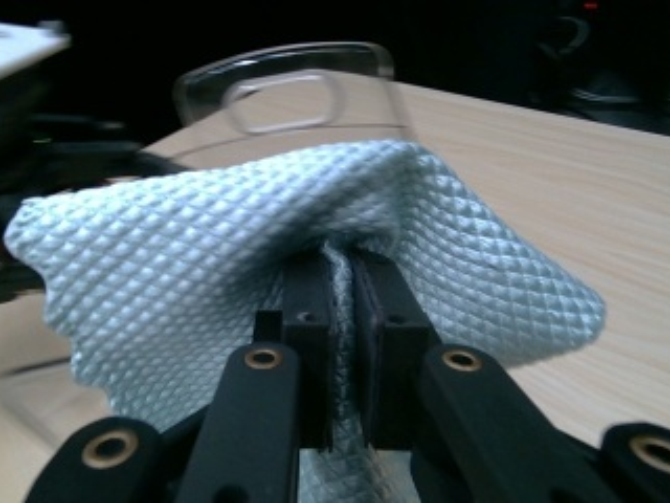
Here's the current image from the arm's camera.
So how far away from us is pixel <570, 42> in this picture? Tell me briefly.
63.6 inches, roughly.

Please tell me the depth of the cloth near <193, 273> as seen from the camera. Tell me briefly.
Around 3.6 inches.

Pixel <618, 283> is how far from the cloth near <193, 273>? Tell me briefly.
Roughly 12.2 inches in a straight line.

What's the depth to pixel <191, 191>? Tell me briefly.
3.5 inches, roughly.

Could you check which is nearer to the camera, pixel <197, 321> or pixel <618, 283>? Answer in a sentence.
I'd say pixel <197, 321>.

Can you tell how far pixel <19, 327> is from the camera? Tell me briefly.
About 13.4 inches.

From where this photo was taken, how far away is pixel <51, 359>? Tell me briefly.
Approximately 12.3 inches.

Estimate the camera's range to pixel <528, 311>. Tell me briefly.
Somewhere near 4.0 inches.

